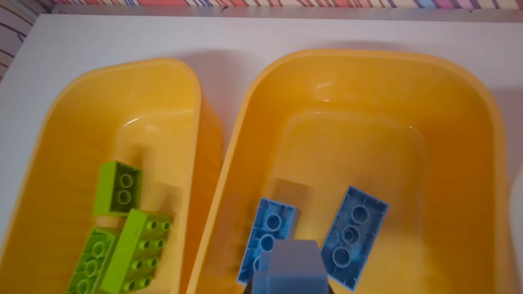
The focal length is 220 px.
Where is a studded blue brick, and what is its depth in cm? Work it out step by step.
Position in the image: (361, 213)
Opposite edges: (334, 279), (369, 195)
Size in pixels = √((369 - 334)² + (279 - 195)²) = 91 px
Physical size ≈ 6.3 cm
Distance = focal length · physical size / size in pixels = 220 · 6.3 / 91 = 15.2 cm
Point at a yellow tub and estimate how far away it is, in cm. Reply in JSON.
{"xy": [133, 113], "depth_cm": 25.3}
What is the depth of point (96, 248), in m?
0.206
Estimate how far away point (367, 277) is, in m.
0.171
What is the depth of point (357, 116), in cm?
20.2
